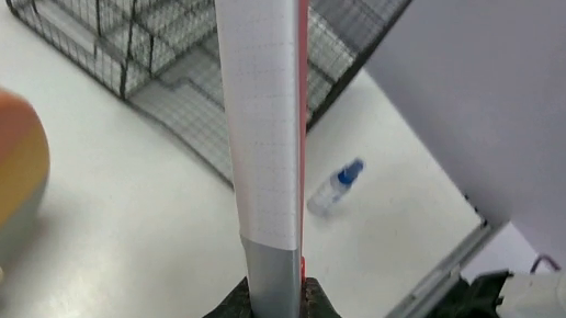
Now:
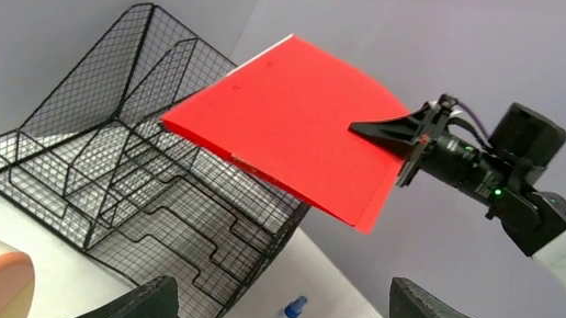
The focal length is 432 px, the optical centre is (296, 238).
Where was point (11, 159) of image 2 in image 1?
out of view
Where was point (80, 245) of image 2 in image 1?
[117, 89]
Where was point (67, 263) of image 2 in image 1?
[106, 111]
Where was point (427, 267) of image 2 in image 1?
[522, 133]
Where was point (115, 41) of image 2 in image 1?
out of view
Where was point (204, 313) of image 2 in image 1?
hidden
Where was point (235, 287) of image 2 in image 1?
hidden
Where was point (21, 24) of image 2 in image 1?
out of view
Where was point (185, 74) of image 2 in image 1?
out of view
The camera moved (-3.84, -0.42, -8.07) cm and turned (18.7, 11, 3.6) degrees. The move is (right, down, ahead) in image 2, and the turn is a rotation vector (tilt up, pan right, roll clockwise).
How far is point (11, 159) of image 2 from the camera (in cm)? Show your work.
Match in image 1: out of view, so can't triangulate
Depth ≈ 66.4 cm
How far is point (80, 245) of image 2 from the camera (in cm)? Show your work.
Match in image 1: (117, 89)
Lens distortion: small
Without the rotation = (117, 89) rotated by (-18.7, -11, -3.6) degrees = (18, 243)
Parallax in x = 18 - 80 = -62 px
Pixels from centre = 18 - 296 = -278 px
Depth = (focal length × move right - pixels from centre × move ahead) / parallax = (432 × (-3.84) - (-278) × (-8.07)) / (-62) = (-1658.88 - 2243.46) / (-62) = -3902.34 / (-62) = 62.9 cm
